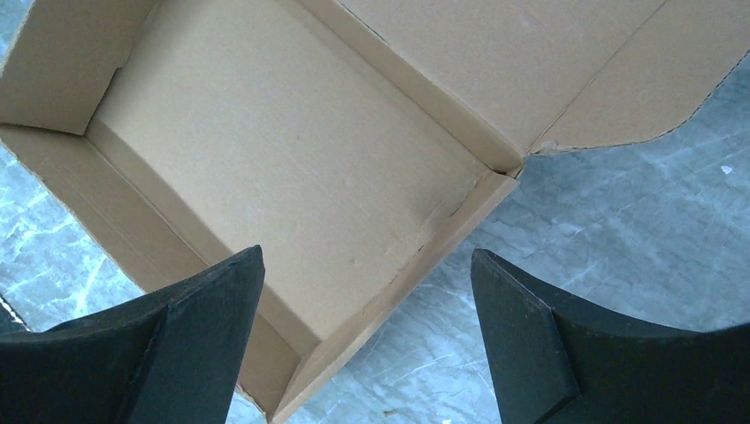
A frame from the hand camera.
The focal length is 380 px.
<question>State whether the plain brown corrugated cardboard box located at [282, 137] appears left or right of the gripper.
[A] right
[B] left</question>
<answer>[B]</answer>
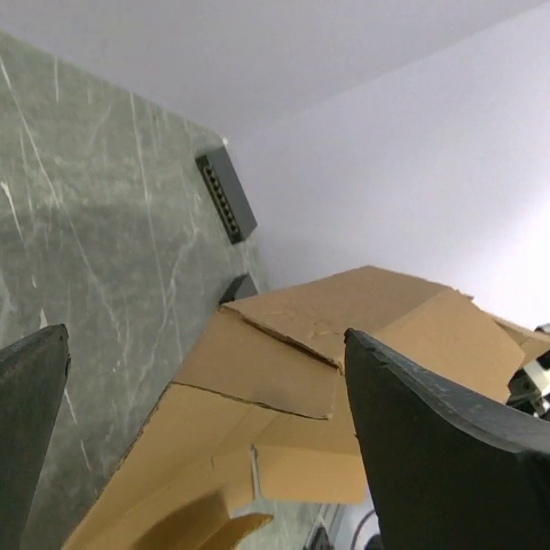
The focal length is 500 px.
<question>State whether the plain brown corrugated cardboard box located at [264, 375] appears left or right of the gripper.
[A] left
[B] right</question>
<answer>[B]</answer>
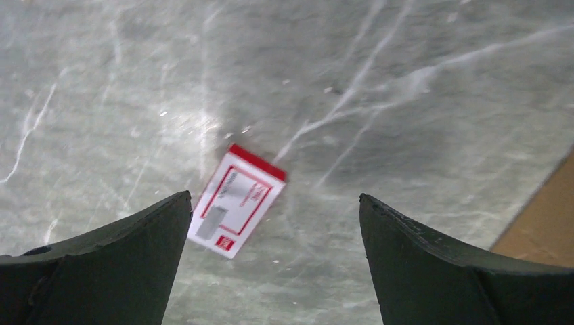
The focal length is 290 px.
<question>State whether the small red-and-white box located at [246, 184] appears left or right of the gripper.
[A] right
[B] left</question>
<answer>[B]</answer>
